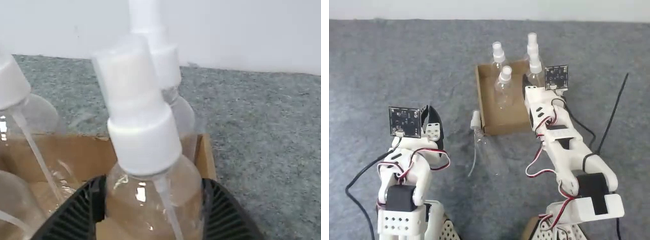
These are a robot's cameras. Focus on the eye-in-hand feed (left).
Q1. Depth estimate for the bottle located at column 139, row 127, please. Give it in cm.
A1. Maybe 9.4 cm.

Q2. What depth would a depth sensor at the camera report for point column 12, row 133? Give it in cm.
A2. 14.4 cm.

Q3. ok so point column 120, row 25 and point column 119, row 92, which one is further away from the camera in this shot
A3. Point column 120, row 25 is further.

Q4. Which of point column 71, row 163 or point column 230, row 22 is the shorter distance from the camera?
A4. Pretty sure it's point column 71, row 163.

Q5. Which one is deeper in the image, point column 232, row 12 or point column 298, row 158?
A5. It's point column 232, row 12.

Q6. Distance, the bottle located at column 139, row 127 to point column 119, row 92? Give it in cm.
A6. They're about 1.4 cm apart.

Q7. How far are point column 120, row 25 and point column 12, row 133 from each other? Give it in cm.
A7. Best guess: 24.4 cm.

